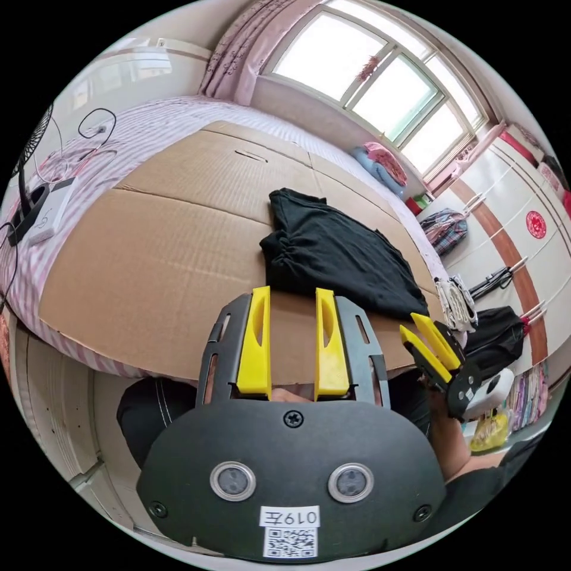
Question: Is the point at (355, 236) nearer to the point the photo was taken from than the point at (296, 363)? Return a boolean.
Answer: false

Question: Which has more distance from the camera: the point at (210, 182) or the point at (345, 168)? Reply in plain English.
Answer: It would be the point at (345, 168).

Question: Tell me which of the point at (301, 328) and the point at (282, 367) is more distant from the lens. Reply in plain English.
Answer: The more distant is the point at (301, 328).

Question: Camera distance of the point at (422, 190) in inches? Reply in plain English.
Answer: About 112.9 inches from the camera.

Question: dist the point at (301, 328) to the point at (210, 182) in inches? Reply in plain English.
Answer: That's roughly 18.9 inches.

